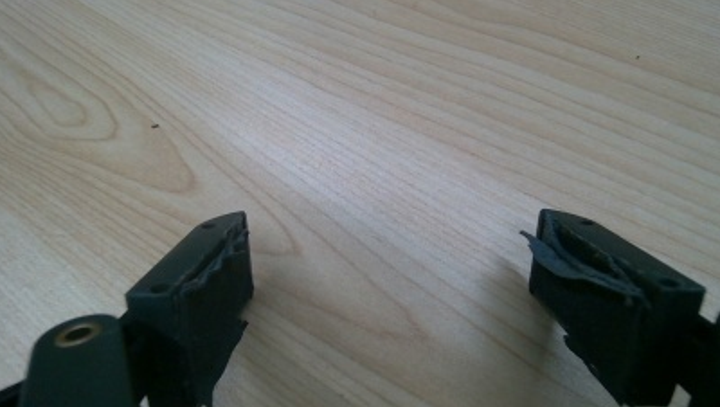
How far apart are point [582, 253] and point [465, 208] in real space, point to point? Answer: 4.4 cm
In this photo, does point [152, 123] lie less than 10 cm from the point the shot was taken from? Answer: no
How far is point [305, 344] from me, looking through this camera? Answer: 9.6 cm
Along the viewing direction, how far away is point [130, 108]? Answer: 13.5 cm
Find the distance between point [40, 85] and the camera. Answer: 14.0 cm
